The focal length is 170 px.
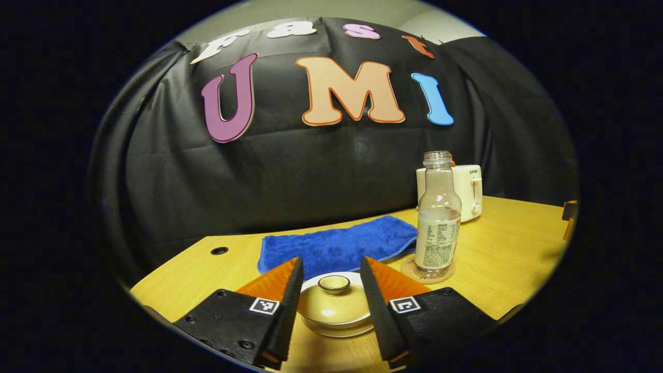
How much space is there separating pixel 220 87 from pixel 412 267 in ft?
2.50

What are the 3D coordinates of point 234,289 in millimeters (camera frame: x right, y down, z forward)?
(-155, 183, 188)

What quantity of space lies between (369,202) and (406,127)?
12.57 inches

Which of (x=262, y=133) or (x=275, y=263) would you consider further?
(x=262, y=133)

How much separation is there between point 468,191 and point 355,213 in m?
0.35

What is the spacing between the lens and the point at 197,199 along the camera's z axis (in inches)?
16.69

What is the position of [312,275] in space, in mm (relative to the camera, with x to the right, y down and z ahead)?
(-27, 147, 222)

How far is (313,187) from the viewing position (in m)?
0.48

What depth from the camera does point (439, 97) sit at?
483 mm

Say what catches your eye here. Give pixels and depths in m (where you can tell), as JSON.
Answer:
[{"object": "clear water bottle", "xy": [438, 217]}, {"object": "fuzzy blue towel", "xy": [336, 245], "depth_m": 0.288}, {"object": "round cork coaster", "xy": [412, 269], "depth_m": 0.205}, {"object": "domed ceramic teacup lid", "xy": [334, 305], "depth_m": 0.106}]

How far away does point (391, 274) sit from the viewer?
0.10 m

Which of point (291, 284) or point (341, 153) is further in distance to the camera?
point (341, 153)

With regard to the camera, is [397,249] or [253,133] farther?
[253,133]

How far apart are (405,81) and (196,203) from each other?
91.7 centimetres

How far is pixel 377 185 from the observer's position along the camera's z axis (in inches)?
20.06

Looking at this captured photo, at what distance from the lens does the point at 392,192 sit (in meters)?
0.52

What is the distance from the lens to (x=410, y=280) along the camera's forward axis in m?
0.09

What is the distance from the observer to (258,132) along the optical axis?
428mm
